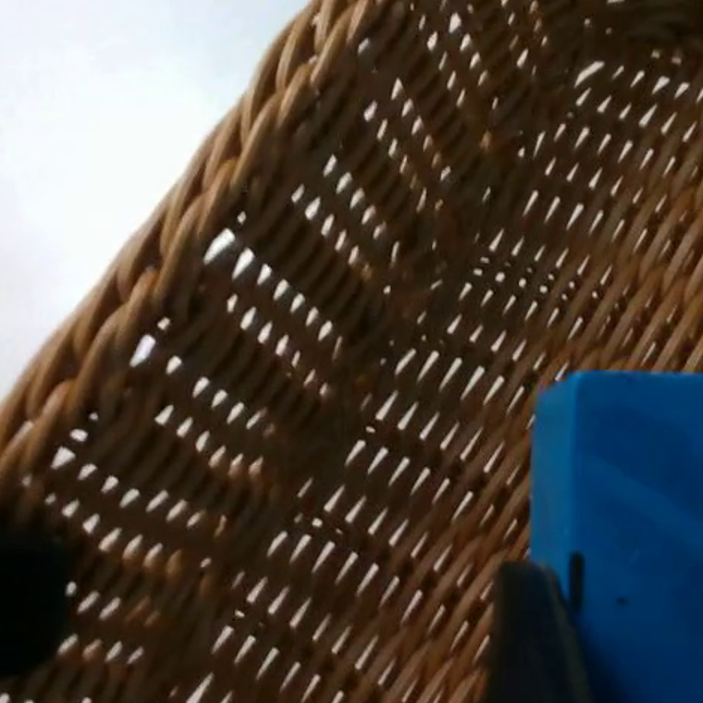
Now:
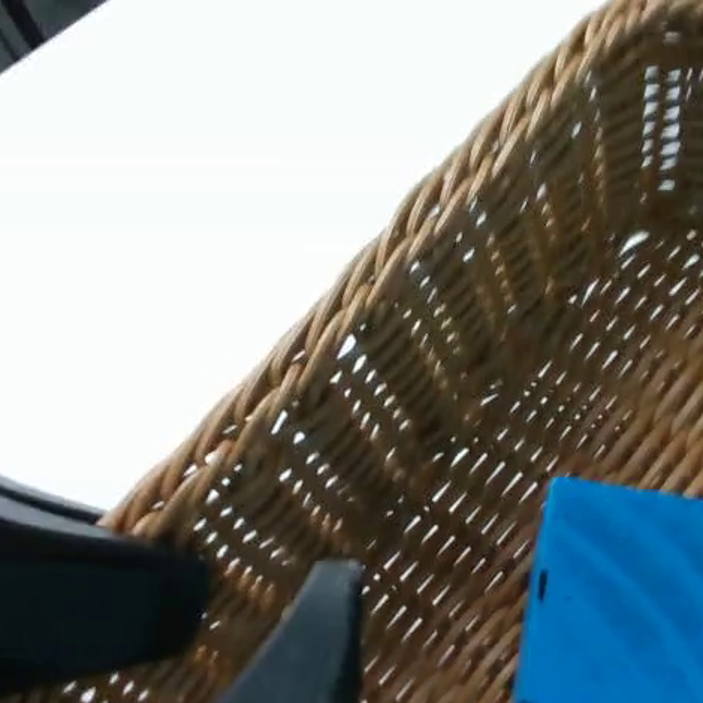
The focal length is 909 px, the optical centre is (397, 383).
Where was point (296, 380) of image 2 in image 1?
[150, 291]
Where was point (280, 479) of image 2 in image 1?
[157, 420]
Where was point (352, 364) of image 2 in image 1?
[232, 263]
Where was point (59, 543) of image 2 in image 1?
moved
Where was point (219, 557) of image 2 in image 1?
[88, 530]
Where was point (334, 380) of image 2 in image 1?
[205, 285]
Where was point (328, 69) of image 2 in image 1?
out of view
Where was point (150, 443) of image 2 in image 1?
hidden
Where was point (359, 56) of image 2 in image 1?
out of view
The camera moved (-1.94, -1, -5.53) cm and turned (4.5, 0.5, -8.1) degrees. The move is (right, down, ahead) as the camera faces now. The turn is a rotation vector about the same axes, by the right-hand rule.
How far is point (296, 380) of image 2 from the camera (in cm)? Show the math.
In image 1: (150, 291)
Lens distortion: small
Without the rotation = (150, 291) rotated by (-4.5, -0.5, 8.1) degrees = (153, 328)
Disparity in x = 153 − 296 = -143 px
Pixels from centre = 153 − 397 = -244 px
Depth = (focal length × move right − pixels from centre × move ahead) ÷ disparity = (909 × (-1.94) − (-244) × (-5.53)) ÷ (-143) = (-1763.46 − 1349.32) ÷ (-143) = -3112.78 ÷ (-143) = 21.8 cm
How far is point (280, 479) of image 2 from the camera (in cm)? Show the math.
In image 1: (157, 420)
Lens distortion: small
Without the rotation = (157, 420) rotated by (-4.5, -0.5, 8.1) degrees = (139, 457)
Disparity in x = 139 − 280 = -141 px
Pixels from centre = 139 − 397 = -258 px
Depth = (focal length × move right − pixels from centre × move ahead) ÷ disparity = (909 × (-1.94) − (-258) × (-5.53)) ÷ (-141) = (-1763.46 − 1426.74) ÷ (-141) = -3190.2 ÷ (-141) = 22.6 cm
